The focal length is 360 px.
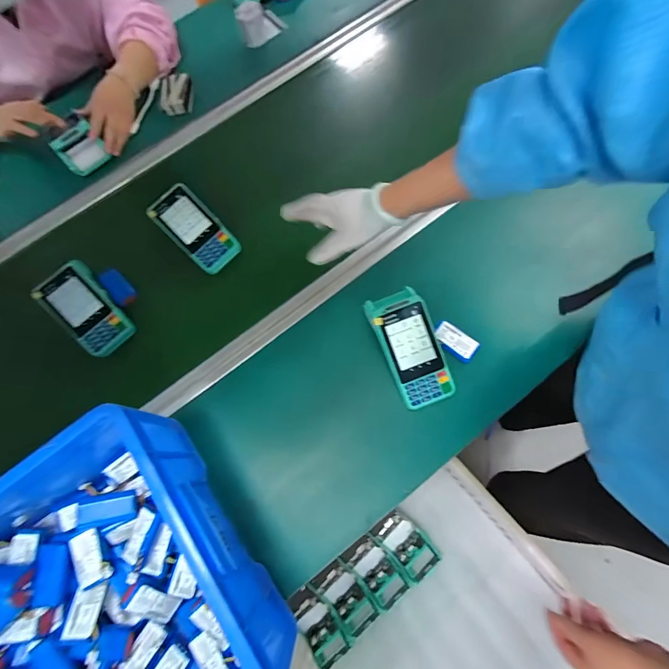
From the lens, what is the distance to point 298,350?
22.17 inches

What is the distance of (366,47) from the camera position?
786 millimetres

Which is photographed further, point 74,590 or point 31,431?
point 31,431

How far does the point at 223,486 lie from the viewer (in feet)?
1.658

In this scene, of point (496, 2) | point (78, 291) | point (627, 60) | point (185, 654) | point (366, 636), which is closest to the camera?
point (627, 60)

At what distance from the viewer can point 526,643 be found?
2.135 feet

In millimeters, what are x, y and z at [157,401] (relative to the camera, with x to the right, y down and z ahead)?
(-268, 102, 543)

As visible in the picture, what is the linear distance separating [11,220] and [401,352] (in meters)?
0.755

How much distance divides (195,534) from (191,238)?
45.2 centimetres

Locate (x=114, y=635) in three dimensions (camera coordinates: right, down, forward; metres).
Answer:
(-0.269, 0.368, 0.438)

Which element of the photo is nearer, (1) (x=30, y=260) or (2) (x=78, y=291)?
(2) (x=78, y=291)

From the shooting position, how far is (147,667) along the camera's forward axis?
0.445 meters

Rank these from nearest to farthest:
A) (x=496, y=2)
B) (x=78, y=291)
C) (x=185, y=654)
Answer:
(x=185, y=654), (x=78, y=291), (x=496, y=2)

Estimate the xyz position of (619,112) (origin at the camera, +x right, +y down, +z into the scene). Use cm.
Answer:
(20.3, -15.8, 25.5)

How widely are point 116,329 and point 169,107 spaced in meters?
0.475

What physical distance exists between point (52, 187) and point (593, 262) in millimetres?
949

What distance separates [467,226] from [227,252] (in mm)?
392

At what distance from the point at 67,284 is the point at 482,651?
37.98 inches

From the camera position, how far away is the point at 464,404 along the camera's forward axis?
526 mm

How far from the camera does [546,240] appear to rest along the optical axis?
0.551m

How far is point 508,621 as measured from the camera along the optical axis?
0.667 metres

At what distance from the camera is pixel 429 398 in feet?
1.656

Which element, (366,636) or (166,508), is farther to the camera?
(366,636)
